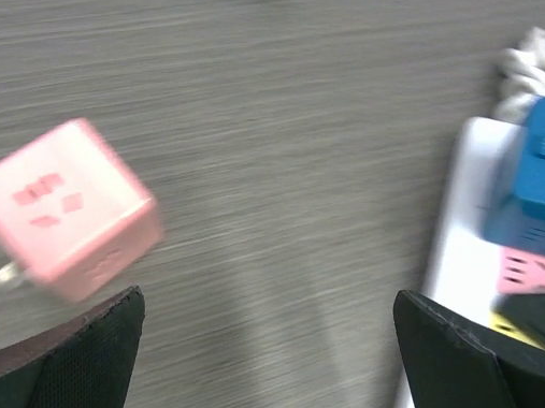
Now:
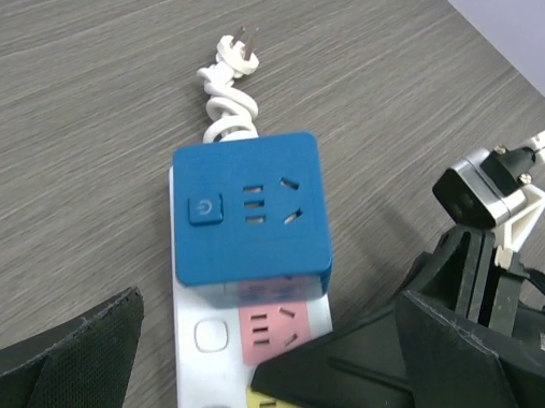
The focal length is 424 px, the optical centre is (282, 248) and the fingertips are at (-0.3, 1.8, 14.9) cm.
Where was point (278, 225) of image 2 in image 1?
out of view
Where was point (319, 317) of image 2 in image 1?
out of view
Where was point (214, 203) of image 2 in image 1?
out of view
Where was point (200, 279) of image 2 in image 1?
[531, 198]
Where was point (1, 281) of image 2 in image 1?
[304, 160]
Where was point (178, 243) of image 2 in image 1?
[522, 165]
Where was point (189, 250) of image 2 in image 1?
[530, 173]
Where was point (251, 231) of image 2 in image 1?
out of view
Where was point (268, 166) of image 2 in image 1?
out of view
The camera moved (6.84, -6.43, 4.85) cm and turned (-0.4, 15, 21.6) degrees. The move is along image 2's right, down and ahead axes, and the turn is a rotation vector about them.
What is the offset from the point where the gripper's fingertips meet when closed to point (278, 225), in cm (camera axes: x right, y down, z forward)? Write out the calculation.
Same point in image 1: out of view, so can't triangulate
Depth by eye: about 16.5 cm
Right of the camera = (x - centre x) * depth / focal length = (278 - 282) * 16.5 / 424 = -0.2 cm
Down from the camera = (y - centre y) * depth / focal length = (225 - 248) * 16.5 / 424 = -0.9 cm
From the fingertips = (right, down, depth) - fingertips = (-0.2, -0.9, 16.5) - (-0.3, 1.8, 14.9) = (0.1, -2.7, 1.6) cm
Between the fingers? no
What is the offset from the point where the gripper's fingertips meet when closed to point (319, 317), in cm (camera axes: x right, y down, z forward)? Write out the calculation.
Same point in image 1: out of view, so can't triangulate
Depth by eye: about 21.7 cm
Right of the camera = (x - centre x) * depth / focal length = (319 - 282) * 21.7 / 424 = 1.9 cm
Down from the camera = (y - centre y) * depth / focal length = (317 - 248) * 21.7 / 424 = 3.5 cm
From the fingertips = (right, down, depth) - fingertips = (1.9, 3.5, 21.7) - (-0.3, 1.8, 14.9) = (2.2, 1.7, 6.8) cm
Between the fingers? no
